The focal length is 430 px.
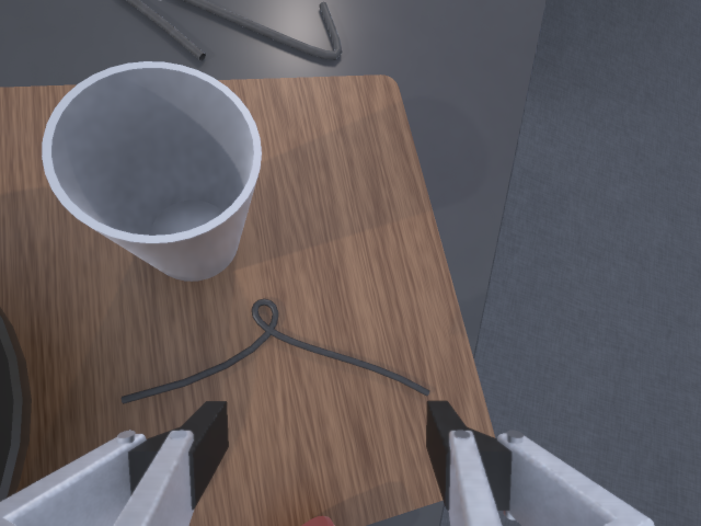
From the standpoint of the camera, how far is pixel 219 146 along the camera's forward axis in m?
0.210

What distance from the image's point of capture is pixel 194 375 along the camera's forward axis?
0.785 feet

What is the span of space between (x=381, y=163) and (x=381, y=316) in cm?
11.1

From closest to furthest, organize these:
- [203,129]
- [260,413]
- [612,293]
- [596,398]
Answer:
[203,129]
[260,413]
[596,398]
[612,293]

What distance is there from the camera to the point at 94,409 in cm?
22.7

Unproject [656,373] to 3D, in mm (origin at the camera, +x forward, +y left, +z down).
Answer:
(1387, -996, 358)

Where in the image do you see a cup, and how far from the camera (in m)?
[157,163], 0.224 m

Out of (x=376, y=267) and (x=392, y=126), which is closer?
(x=376, y=267)

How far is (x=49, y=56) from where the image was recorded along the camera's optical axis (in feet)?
0.905

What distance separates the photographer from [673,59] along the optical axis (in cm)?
183.7

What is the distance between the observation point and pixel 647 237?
1535 mm

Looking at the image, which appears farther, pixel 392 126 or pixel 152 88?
pixel 392 126

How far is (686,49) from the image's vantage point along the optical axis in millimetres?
1876

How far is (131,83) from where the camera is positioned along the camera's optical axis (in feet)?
0.575

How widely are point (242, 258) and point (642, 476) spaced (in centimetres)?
152.3

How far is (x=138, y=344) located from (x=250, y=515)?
0.112 meters

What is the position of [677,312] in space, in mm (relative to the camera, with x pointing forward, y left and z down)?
(1472, -1129, 172)

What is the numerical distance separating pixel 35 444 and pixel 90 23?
26.5cm
